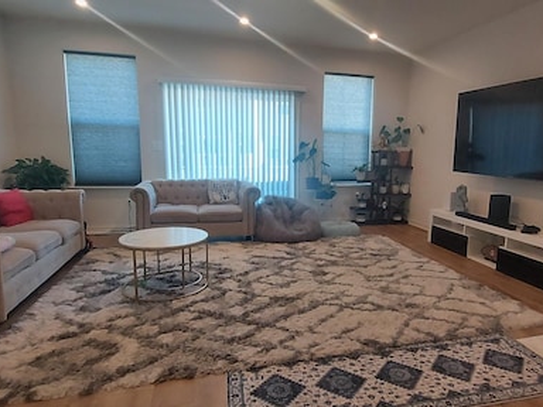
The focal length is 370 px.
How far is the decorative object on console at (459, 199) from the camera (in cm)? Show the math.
Edge pixels: (459, 184), (459, 212)
True span ≈ 34.3 cm
Apparent span = 212 − 184 = 28 px
Distance from the camera = focal length × true span ÷ apparent span = 370 × 34.3 ÷ 28 = 453.2 cm
